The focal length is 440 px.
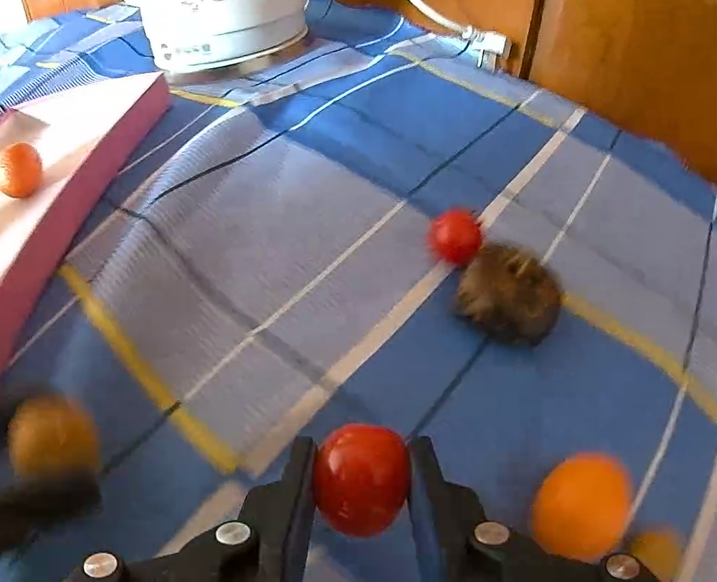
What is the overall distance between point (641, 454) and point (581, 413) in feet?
0.113

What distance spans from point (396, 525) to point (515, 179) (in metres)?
0.207

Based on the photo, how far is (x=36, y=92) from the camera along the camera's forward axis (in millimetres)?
352

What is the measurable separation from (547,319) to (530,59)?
308 mm

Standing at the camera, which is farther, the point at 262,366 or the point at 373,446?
the point at 262,366

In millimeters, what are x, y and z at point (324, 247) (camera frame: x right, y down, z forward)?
(-16, -21, 212)

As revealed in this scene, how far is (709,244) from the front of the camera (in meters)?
0.230

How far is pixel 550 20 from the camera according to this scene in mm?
315

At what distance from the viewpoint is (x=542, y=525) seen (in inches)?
4.88

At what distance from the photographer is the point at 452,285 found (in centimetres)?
20.2

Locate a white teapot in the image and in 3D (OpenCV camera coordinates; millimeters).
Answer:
[224, 4], at (-104, -228, 283)

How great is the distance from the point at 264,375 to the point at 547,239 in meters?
0.162

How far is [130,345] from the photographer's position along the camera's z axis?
0.544 feet

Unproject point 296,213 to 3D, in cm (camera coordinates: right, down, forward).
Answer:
(-3.2, -4.0, 22.5)

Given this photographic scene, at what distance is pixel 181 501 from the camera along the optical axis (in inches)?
5.33

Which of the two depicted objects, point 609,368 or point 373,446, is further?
point 609,368

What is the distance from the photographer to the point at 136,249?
0.192 m

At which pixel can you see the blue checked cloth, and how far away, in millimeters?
(621,277), 209 millimeters

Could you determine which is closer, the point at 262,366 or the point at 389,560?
the point at 389,560
